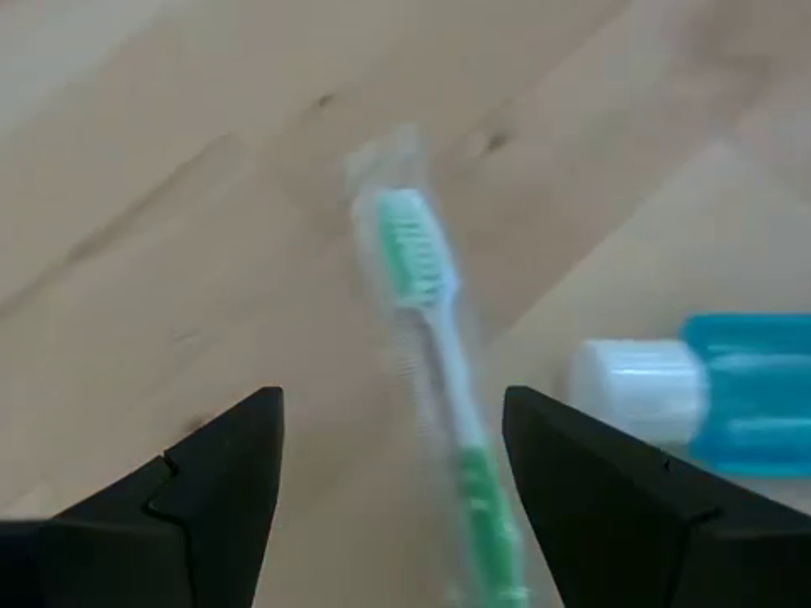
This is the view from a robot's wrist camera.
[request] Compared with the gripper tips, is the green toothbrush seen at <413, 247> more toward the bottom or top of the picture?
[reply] Top.
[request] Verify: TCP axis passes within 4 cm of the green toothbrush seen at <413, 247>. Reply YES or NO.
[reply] YES.
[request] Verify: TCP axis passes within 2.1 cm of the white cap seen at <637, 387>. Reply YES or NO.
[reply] NO.
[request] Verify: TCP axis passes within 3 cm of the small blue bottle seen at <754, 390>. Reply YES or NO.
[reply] NO.
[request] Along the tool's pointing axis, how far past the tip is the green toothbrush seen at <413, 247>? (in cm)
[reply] Approximately 4.2 cm.
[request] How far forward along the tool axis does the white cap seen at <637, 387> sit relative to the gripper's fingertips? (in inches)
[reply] Approximately 0.2 in.
